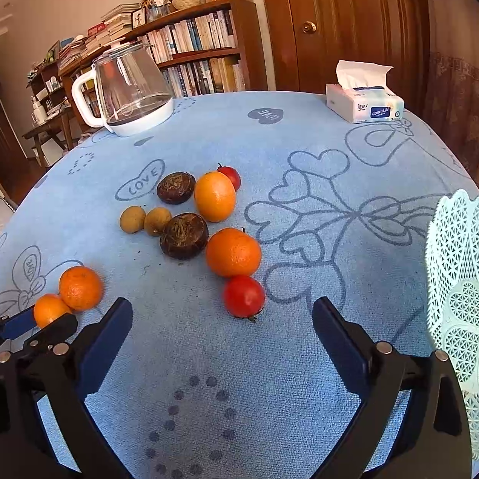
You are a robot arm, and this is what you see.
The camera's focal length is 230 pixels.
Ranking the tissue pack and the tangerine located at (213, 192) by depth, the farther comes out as the tissue pack.
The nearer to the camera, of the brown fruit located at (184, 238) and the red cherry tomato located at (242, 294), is the red cherry tomato.
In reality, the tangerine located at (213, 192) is four centimetres wide.
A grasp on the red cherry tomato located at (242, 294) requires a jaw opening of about three centimetres.
